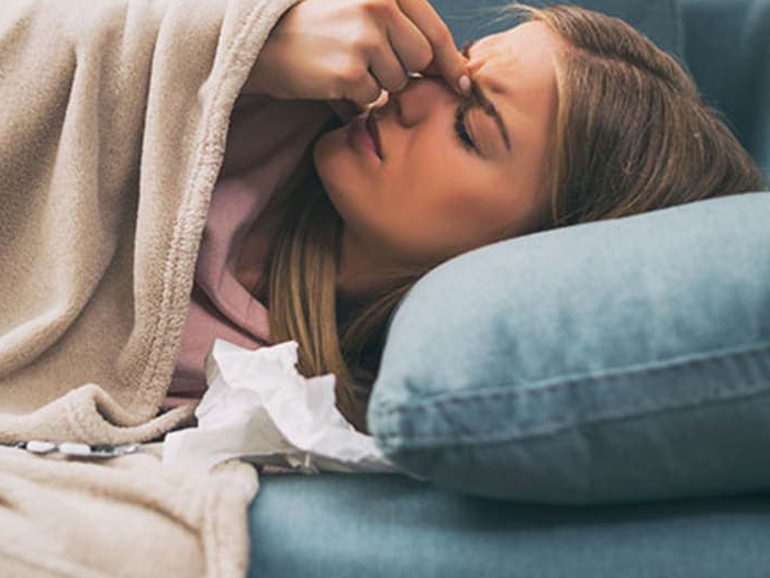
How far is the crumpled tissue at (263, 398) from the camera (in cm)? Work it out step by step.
Endpoints: (162, 451), (392, 465)
Physical size ≈ 18.2 cm
Size in pixels = √((392 − 162)² + (465 − 451)²) = 230 px
Focal length ≈ 1240 px
Distance = focal length × physical size / size in pixels = 1240 × 18.2 / 230 = 98.1 cm
